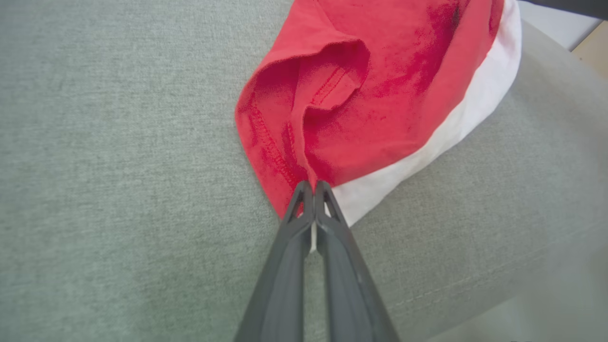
What's the length of the vector from pixel (410, 266) to the red leg hem at (294, 143)?
Options: 5.1 cm | 9.0 cm
=> 9.0 cm
Camera-to-red leg hem at (294, 143) range?
Options: 21.4 cm | 7.2 cm | 12.4 cm
=> 12.4 cm
Tell me the distance between the camera and pixel (66, 167).
Options: 1.7 cm | 9.5 cm | 5.3 cm | 3.0 cm
=> 9.5 cm
